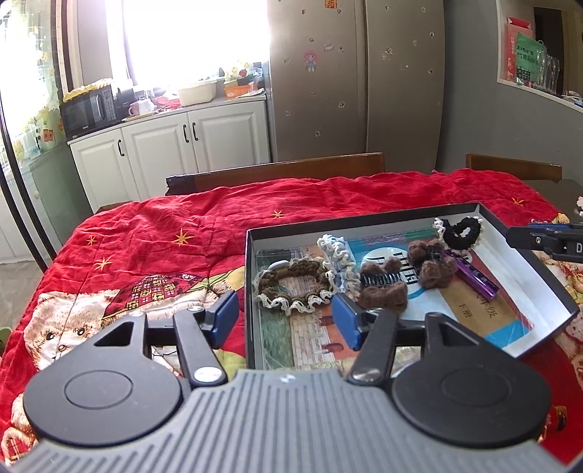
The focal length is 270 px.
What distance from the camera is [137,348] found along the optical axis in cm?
6.6

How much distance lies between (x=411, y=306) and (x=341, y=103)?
3.684 feet

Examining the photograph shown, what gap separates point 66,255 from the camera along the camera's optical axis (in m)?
0.315

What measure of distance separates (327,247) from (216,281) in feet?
0.430

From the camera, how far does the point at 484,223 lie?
0.996 feet

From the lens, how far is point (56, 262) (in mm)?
304

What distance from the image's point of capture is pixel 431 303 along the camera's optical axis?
0.230 meters

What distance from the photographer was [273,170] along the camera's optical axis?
558mm

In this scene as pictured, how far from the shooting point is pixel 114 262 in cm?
30.9

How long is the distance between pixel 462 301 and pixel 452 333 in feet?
0.630

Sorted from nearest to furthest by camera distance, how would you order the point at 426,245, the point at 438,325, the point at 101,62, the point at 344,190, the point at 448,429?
the point at 448,429 → the point at 438,325 → the point at 426,245 → the point at 344,190 → the point at 101,62

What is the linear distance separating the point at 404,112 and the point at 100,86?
1761 millimetres

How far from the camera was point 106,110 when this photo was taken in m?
1.262

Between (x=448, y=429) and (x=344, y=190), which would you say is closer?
(x=448, y=429)

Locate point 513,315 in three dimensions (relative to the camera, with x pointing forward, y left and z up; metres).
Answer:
(0.197, -0.231, -0.087)

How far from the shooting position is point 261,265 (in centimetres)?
28.7

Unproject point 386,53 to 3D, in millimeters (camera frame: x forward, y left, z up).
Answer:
(1004, -457, 828)

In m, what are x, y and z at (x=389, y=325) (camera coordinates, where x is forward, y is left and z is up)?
(0.088, -0.036, -0.034)

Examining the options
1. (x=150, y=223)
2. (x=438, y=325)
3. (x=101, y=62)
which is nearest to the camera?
(x=438, y=325)

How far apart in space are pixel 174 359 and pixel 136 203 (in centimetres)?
32.3

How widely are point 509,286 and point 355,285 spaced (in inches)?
7.78

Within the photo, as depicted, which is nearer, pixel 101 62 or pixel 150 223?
pixel 150 223
